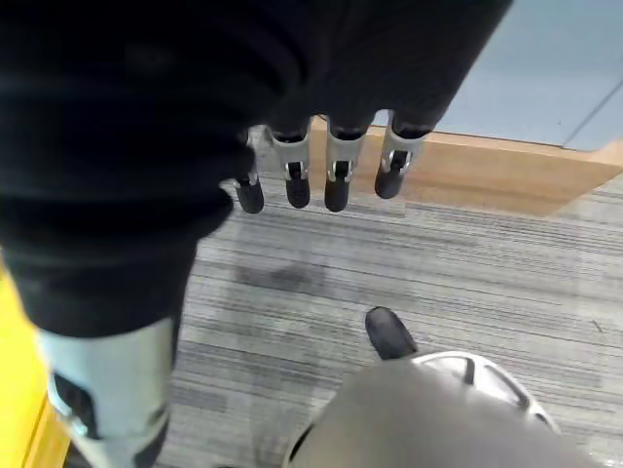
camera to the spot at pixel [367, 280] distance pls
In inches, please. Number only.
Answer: 23.2
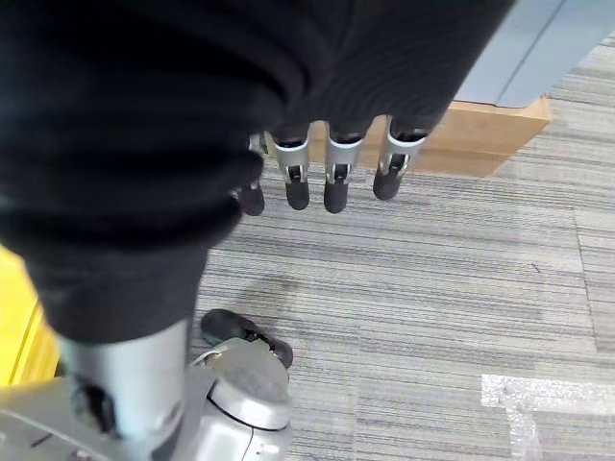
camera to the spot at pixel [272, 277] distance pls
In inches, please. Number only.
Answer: 23.5
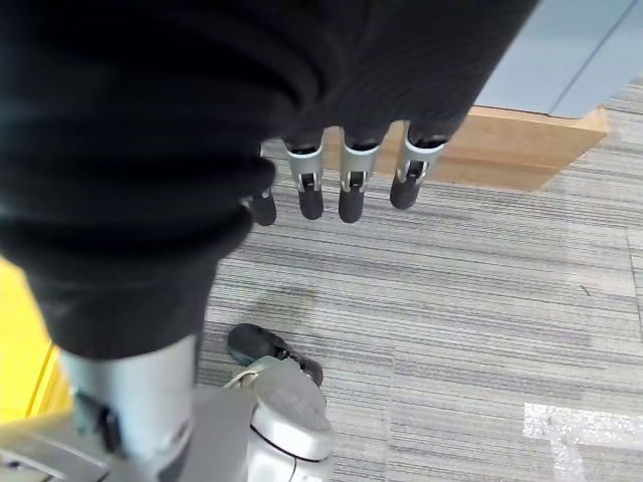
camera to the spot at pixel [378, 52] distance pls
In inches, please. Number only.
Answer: 2.6
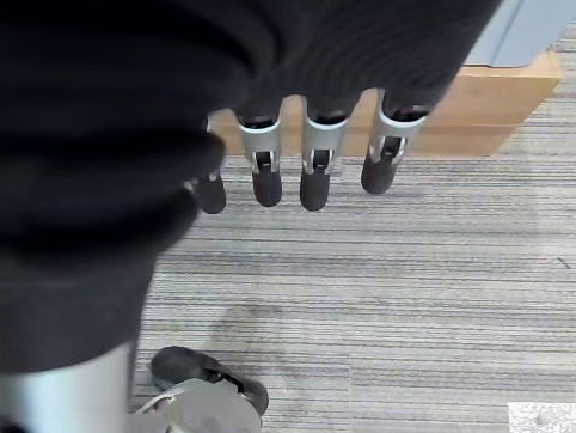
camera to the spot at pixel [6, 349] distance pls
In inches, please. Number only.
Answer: 3.5
